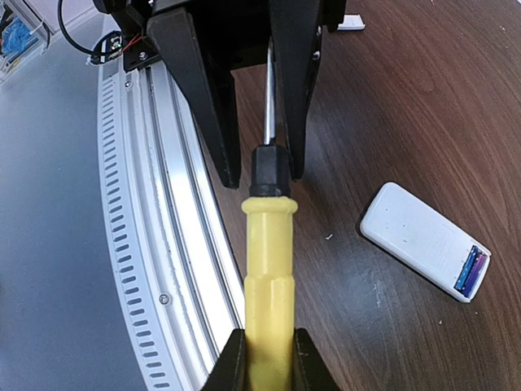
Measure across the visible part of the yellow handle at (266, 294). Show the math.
Actual size ~ 1.6 cm
Endpoints: (245, 294), (294, 294)
Size in pixels = 294 - 245 = 49 px
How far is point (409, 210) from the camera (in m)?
0.215
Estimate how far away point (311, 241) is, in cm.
23.6
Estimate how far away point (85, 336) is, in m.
0.230
